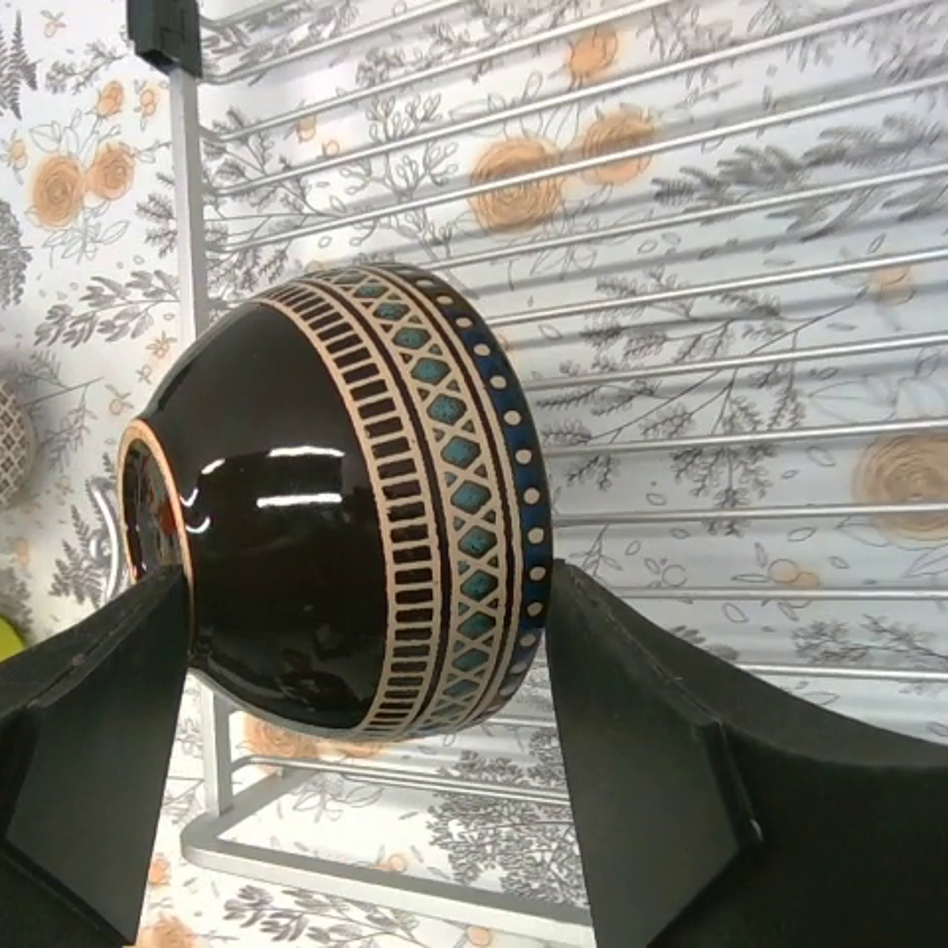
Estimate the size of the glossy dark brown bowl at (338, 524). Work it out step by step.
Real span ≈ 9.5 cm
Edge pixels: (302, 275), (369, 740)
Span in pixels = √((369 - 302)² + (740 - 275)²) = 470 px
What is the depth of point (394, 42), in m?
0.333
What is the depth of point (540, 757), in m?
0.312
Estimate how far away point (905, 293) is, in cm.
25.3
